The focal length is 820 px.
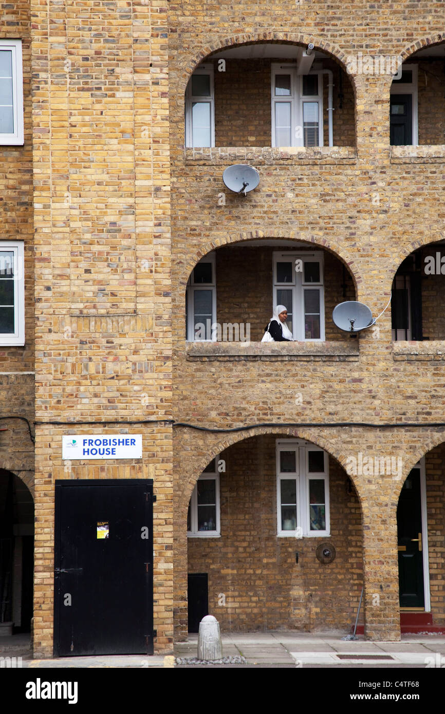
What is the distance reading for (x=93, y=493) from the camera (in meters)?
11.9

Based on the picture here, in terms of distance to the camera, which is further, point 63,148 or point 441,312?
point 441,312

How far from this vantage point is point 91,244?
12.3 metres

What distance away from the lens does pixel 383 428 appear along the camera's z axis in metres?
13.7

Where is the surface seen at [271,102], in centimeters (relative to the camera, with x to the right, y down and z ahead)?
(91, -469, 1505)

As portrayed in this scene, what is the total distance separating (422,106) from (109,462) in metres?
8.85

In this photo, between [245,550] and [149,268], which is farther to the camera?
[245,550]

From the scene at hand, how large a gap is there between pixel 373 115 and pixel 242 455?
6.44m

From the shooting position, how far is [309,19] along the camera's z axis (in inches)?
554

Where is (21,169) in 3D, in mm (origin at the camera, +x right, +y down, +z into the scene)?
(-3302, -3082, 13414)

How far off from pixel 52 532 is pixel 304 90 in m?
9.16

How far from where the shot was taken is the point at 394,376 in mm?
13812

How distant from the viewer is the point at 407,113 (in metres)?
15.3

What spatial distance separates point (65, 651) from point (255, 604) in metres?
4.10

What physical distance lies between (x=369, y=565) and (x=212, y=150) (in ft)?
24.6

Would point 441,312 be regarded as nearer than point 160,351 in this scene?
No

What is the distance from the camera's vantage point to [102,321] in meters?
12.2

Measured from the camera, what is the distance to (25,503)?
15.2m

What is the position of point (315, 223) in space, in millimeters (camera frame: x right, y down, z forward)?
(1592, -2276, 13914)

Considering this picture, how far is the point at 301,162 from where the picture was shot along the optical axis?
13953mm

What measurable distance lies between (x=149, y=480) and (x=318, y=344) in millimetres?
3868
